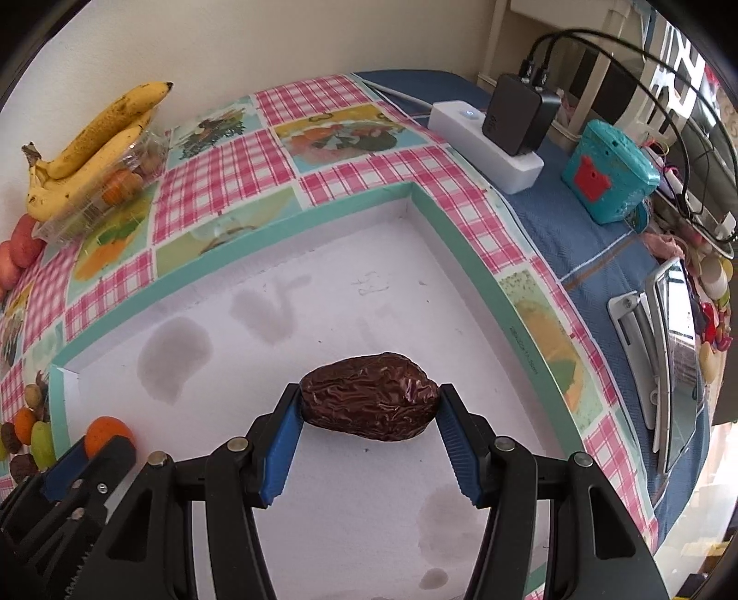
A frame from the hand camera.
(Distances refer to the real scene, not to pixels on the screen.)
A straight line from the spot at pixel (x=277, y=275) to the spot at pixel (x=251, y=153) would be 14.2 cm long.
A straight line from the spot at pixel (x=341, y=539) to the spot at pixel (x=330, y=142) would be 27.4 cm long.
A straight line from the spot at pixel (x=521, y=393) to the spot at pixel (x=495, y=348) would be 2.9 cm long.
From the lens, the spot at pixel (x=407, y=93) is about 26.9 cm away.
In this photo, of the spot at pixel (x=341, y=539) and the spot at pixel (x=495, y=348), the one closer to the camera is the spot at pixel (x=341, y=539).
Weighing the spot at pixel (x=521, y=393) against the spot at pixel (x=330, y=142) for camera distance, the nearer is the spot at pixel (x=521, y=393).
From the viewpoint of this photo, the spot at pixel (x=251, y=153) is 20.7 cm away.
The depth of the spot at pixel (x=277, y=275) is 15.8 cm.
